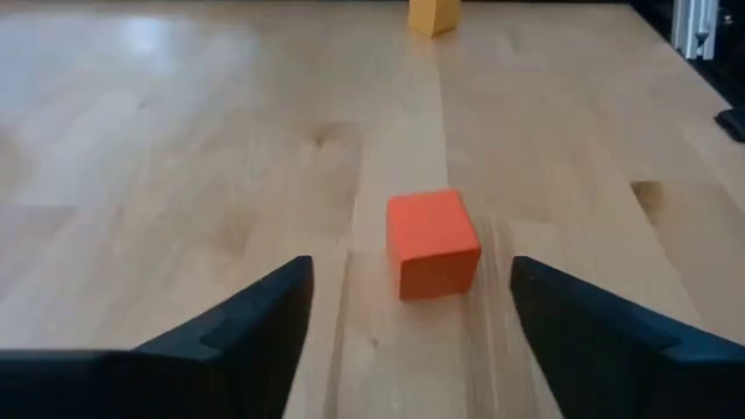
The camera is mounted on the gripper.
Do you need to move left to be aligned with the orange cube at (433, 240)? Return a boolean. False
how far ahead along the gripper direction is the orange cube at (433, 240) The orange cube at (433, 240) is 2.7 centimetres ahead.
